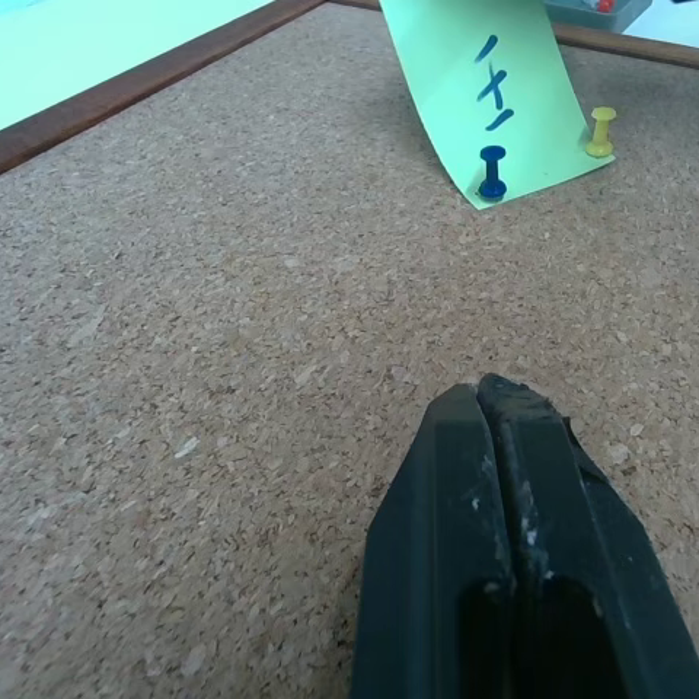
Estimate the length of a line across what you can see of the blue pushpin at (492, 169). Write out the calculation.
Actual size ≈ 1.4 cm
Edges: (492, 146), (492, 200)
Size in pixels = 200 - 146 = 54 px
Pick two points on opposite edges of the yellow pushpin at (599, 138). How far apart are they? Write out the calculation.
Actual size ≈ 1.4 cm
Edges: (598, 158), (602, 107)
Size in pixels = √((602 - 598)² + (158 - 107)²) = 51 px
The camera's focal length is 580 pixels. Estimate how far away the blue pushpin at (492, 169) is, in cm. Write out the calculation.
Depth = focal length · actual size / size in pixels = 580 · 1.4 / 54 = 15.0 cm
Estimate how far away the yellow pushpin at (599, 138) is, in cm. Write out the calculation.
Depth = focal length · actual size / size in pixels = 580 · 1.4 / 51 = 15.9 cm
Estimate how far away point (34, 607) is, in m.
0.083
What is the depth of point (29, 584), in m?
0.085
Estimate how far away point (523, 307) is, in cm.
12.8
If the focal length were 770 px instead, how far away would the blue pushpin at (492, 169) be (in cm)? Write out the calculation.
Depth = focal length · actual size / size in pixels = 770 · 1.4 / 54 = 20.0 cm
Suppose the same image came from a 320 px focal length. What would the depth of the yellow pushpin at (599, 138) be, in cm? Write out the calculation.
Depth = focal length · actual size / size in pixels = 320 · 1.4 / 51 = 8.8 cm
